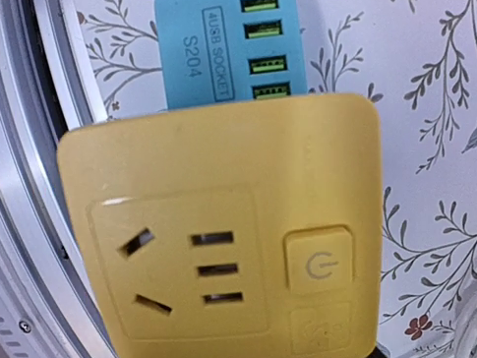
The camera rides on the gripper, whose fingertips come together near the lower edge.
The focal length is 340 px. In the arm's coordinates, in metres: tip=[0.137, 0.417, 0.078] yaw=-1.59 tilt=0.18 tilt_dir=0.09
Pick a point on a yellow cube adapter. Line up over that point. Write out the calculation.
Yellow cube adapter: at (226, 220)
Going straight down, the gripper lands at: (265, 353)
Offset right in the picture: about -0.005 m
Offset up in the picture: about 0.054 m
Picture right, in the arm's axes = (cos(yaw), sin(yaw)) = (cos(-1.59), sin(-1.59)) = (-0.019, -1.000)
Picture up, in the arm's axes = (-sin(yaw), cos(yaw)) = (1.000, -0.019)
Move = offset right * picture right + offset up * picture up = -0.005 * (-0.019, -1.000) + 0.054 * (1.000, -0.019) = (0.054, 0.004) m
Goal = tip + move = (0.137, 0.417) + (0.054, 0.004) = (0.191, 0.421) m
Distance to move = sqrt(0.054^2 + 0.004^2) = 0.054 m
Already lined up (within 0.02 m)? 0.054 >= 0.02, so no
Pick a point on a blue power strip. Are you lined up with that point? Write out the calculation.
Blue power strip: at (226, 22)
Going straight down, the gripper lands at: (265, 353)
Offset right in the picture: about -0.011 m
Offset up in the picture: about 0.099 m
Picture right, in the arm's axes = (cos(yaw), sin(yaw)) = (cos(-1.59), sin(-1.59)) = (-0.019, -1.000)
Picture up, in the arm's axes = (-sin(yaw), cos(yaw)) = (1.000, -0.019)
Move = offset right * picture right + offset up * picture up = -0.011 * (-0.019, -1.000) + 0.099 * (1.000, -0.019) = (0.099, 0.009) m
Goal = tip + move = (0.137, 0.417) + (0.099, 0.009) = (0.236, 0.426) m
Distance to move = sqrt(0.099^2 + 0.009^2) = 0.099 m
Lined up (within 0.02 m)? 0.099 >= 0.02, so no
